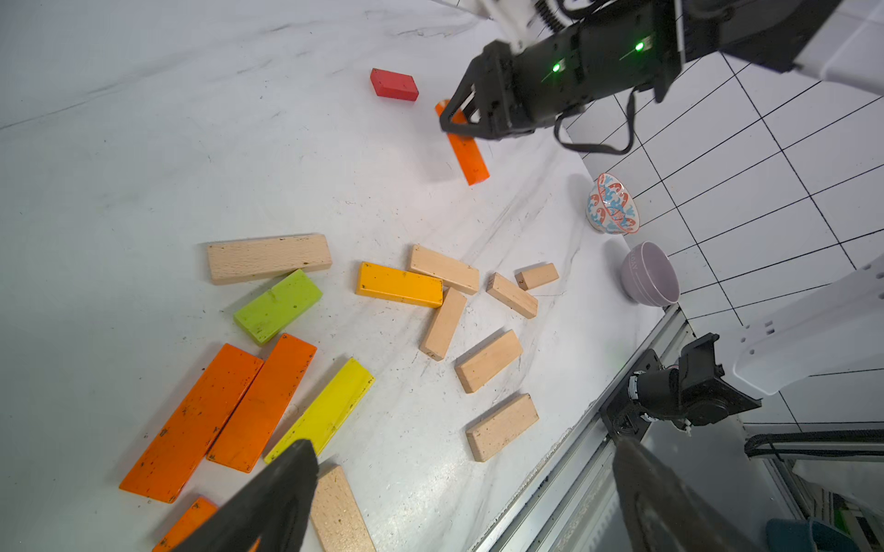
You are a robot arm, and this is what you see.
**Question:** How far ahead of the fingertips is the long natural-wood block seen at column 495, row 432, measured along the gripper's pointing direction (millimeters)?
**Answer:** about 156 millimeters

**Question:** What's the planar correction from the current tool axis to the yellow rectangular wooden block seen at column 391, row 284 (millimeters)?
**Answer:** left 66 millimeters and down 60 millimeters

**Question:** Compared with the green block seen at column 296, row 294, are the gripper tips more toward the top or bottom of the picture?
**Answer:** bottom

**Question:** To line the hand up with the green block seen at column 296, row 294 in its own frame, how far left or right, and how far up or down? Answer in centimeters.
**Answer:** left 13.6 centimeters and down 4.3 centimeters

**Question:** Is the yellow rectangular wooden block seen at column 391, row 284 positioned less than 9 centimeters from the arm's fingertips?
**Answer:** no

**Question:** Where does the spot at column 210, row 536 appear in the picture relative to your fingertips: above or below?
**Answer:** below

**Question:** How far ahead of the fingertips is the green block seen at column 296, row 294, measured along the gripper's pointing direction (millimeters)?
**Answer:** about 166 millimeters

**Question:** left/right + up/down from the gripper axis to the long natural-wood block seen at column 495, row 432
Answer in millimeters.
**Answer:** right 40 millimeters and down 190 millimeters

